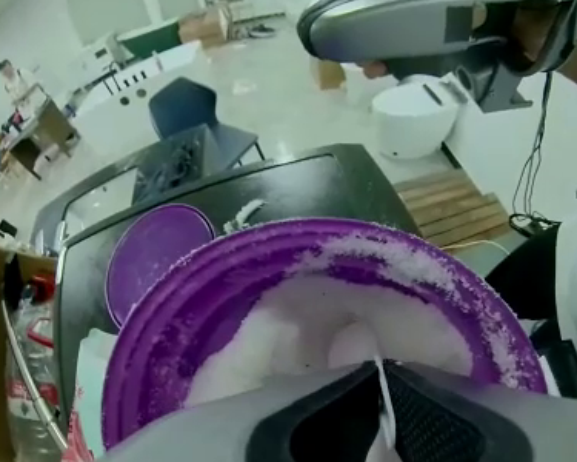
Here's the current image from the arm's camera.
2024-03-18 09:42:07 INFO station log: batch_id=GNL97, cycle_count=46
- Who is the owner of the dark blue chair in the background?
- The photo does not reveal who owns the chair.
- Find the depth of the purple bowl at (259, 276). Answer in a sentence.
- The depth is 117 mm.
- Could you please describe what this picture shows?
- The picture shows a close view of a gripper over an open purple container holding a white, grainy material, with a round purple lid beside it on a dark surface and a room with a chair and white tubs in the background.
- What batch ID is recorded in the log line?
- GNL97
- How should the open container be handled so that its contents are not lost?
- It should be kept upright and moved slowly and steadily to avoid spilling the white material inside.
